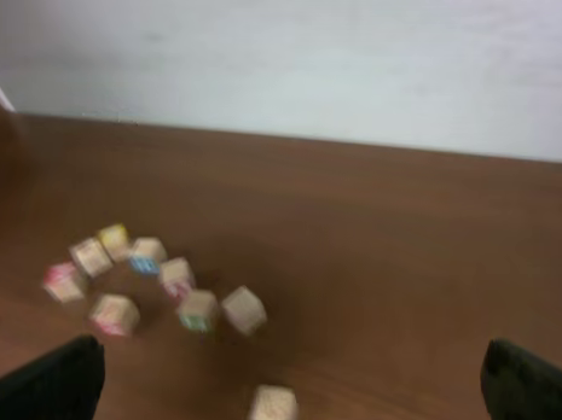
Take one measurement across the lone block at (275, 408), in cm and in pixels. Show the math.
Physical size: about 3.9 cm
Edge pixels: (251, 408), (297, 408)
Apparent size = 297 - 251 = 46 px
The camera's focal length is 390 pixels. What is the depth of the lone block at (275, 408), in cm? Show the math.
Distance from the camera = focal length * physical size / apparent size = 390 * 3.9 / 46 = 33.1 cm
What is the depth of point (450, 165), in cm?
58.7
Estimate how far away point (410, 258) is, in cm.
46.5
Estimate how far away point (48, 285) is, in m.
0.466
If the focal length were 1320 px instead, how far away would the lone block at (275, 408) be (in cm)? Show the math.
Distance from the camera = focal length * physical size / apparent size = 1320 * 3.9 / 46 = 111.9 cm
